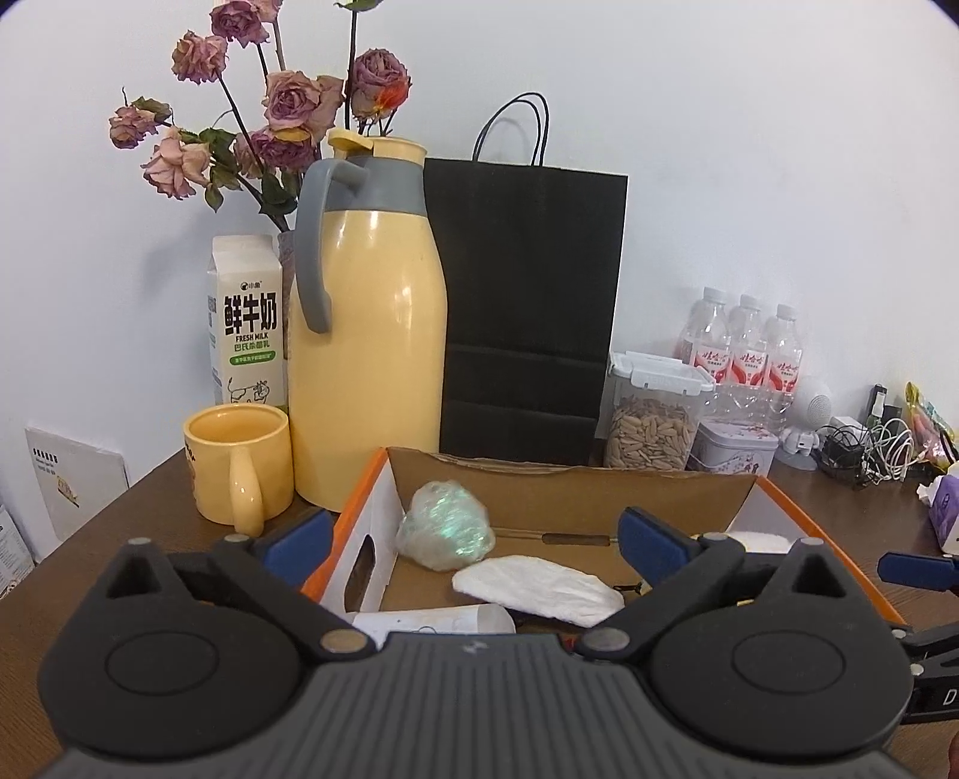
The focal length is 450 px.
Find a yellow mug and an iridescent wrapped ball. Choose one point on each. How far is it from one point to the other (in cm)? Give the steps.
Yellow mug: pixel (237, 462), depth ≈ 29.0 cm
Iridescent wrapped ball: pixel (444, 528), depth ≈ 28.9 cm
Gap across the image ≈ 15.7 cm
Depth gap = 29.0 − 28.9 = 0.1 cm
Total distance = √(gap across the image² + depth gap²) = √(15.7² + 0.1²) = 15.7 cm
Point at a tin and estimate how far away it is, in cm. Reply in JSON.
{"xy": [735, 444], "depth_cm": 46.1}
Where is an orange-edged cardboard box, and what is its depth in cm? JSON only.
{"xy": [360, 510], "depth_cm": 26.0}
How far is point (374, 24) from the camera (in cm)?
44.8
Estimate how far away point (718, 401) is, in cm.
53.1
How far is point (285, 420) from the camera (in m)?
0.357
